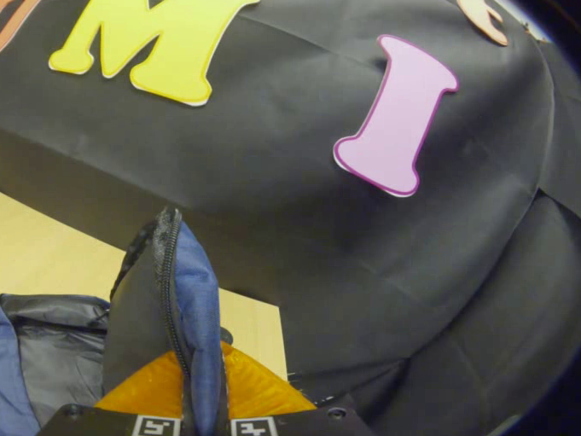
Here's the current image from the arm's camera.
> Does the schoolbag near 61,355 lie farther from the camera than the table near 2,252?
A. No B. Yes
A. No
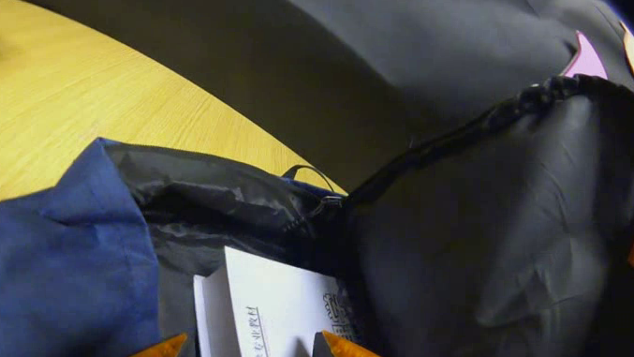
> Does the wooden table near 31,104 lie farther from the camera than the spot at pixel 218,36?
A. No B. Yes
A. No
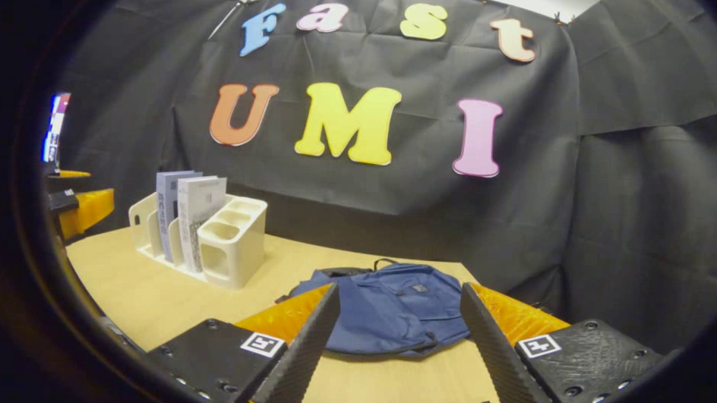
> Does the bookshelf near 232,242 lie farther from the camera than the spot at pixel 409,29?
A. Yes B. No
B. No
